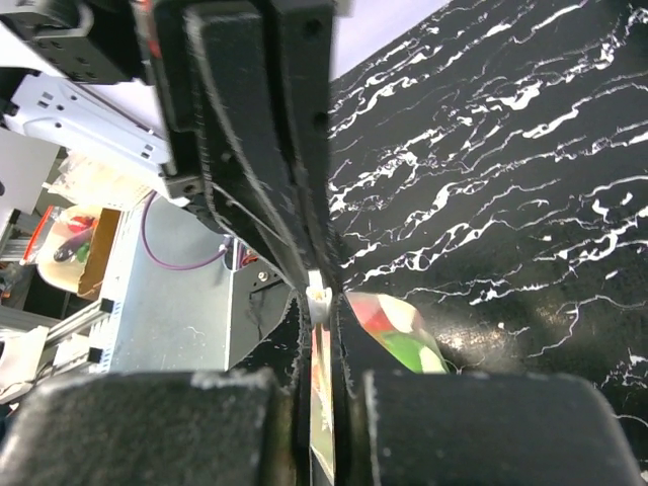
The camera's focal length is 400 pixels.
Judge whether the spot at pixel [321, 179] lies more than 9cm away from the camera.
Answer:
Yes
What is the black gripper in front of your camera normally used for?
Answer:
It is used for grasping and holding objects.
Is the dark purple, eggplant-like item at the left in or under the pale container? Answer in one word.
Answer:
In
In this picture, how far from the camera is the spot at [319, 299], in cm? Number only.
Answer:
13.2
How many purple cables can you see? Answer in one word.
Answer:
One
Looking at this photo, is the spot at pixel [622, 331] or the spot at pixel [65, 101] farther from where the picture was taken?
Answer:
spot at pixel [65, 101]
